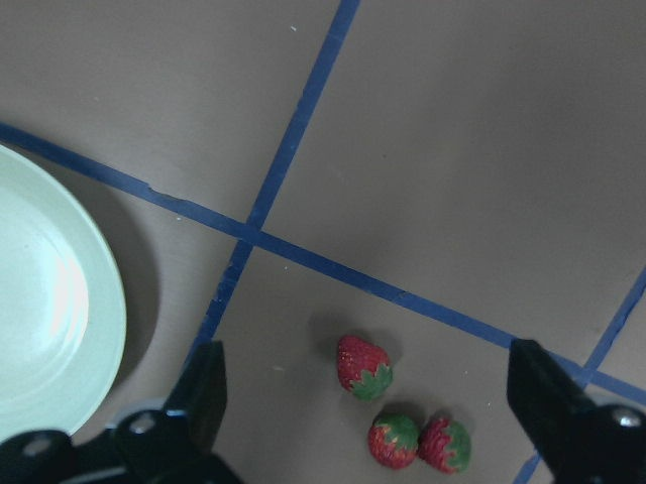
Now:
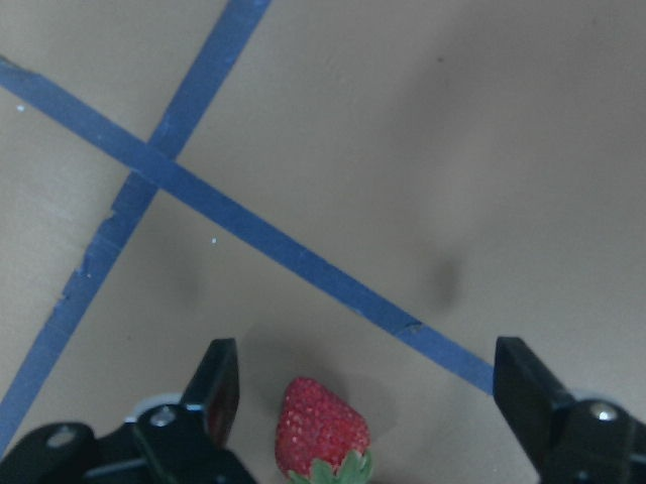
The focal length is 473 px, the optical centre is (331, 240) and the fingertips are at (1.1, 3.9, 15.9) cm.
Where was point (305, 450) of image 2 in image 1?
[355, 367]
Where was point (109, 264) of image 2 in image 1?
[231, 292]
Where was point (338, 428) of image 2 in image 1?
[370, 354]
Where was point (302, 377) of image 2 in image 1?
[346, 334]
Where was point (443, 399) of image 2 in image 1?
[427, 334]
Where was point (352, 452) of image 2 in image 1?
[381, 364]
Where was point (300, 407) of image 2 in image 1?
[348, 349]
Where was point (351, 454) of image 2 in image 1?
[380, 365]
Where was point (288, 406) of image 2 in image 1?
[341, 350]
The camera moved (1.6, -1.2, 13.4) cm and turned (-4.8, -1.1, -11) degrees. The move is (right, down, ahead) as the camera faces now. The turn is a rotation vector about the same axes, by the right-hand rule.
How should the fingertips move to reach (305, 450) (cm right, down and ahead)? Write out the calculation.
Match in image 1: (355, 367)
Lens distortion: small
Corrected for the turn = (355, 367) rotated by (4.8, 1.1, 11) degrees = (343, 329)
Parallax in y = 329 - 450 = -121 px
Pixels from centre = 329 - 240 = 89 px
Depth = (focal length * move down - pixels from centre * move ahead) / parallax = (473 * (-1.2) - 89 * 13.4) / (-121) = (-567.6 - 1192.6) / (-121) = -1760.2 / (-121) = 14.5 cm
Right of the camera = (x - centre x) * depth / focal length = (305 - 331) * 14.5 / 473 = -0.8 cm
Down from the camera = (y - centre y) * depth / focal length = (450 - 240) * 14.5 / 473 = 6.4 cm
From the fingertips = (right, down, depth) - fingertips = (-0.8, 6.4, 14.5) - (1.1, 3.9, 15.9) = (-1.9, 2.5, -1.4) cm
Between the fingers? no
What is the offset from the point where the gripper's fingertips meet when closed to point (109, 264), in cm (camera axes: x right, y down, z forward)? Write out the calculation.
Match in image 1: (231, 292)
Lens distortion: small
Corrected for the turn = (231, 292) rotated by (4.8, 1.1, 11) degrees = (237, 233)
Parallax in x = 237 - 109 = 128 px
Pixels from centre = 237 - 331 = -94 px
Depth = (focal length * move right - pixels from centre * move ahead) / parallax = (473 * 1.6 - (-94) * 13.4) / 128 = (756.8 - (-1259.6)) / 128 = 2016.4 / 128 = 15.8 cm
Right of the camera = (x - centre x) * depth / focal length = (109 - 331) * 15.8 / 473 = -7.4 cm
Down from the camera = (y - centre y) * depth / focal length = (264 - 240) * 15.8 / 473 = 0.8 cm
From the fingertips = (right, down, depth) - fingertips = (-7.4, 0.8, 15.8) - (1.1, 3.9, 15.9) = (-8.5, -3.1, -0.1) cm
Between the fingers? no
